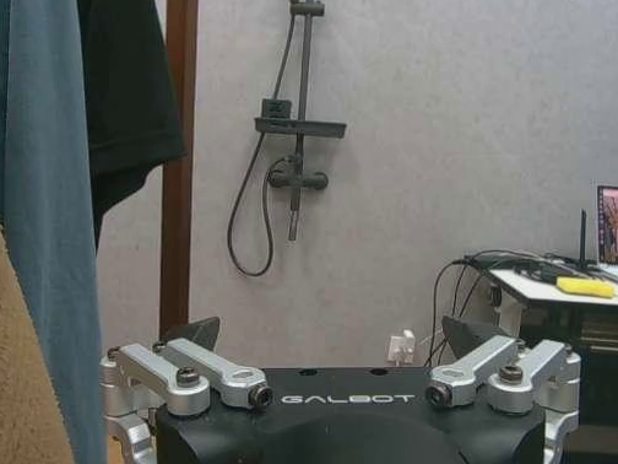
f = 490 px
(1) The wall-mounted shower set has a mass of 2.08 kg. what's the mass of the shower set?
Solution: 2.08 kg
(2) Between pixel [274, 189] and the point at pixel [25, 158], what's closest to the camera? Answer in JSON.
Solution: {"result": "point at pixel [25, 158]"}
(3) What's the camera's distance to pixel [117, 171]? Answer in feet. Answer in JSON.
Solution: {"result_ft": 1.1}
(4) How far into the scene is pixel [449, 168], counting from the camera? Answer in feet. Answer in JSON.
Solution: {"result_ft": 5.2}
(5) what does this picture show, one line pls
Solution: A robot gripper's view of a room with a wall-mounted shower fixture, hanging clothes on the left and a cable-strewn desk on the right.
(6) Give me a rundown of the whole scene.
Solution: The camera looks past a black gripper with silver linkages toward a pale grey wall with a dark shower set mounted on it. Blue and black garments hang on the left beside a brown vertical strip. On the right there's a desk with a tangle of cables, a yellow item and part of a lit screen.
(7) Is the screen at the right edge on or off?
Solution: It's on and showing a colourful image.
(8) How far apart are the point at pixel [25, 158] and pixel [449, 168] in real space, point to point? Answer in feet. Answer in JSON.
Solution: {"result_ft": 4.9}
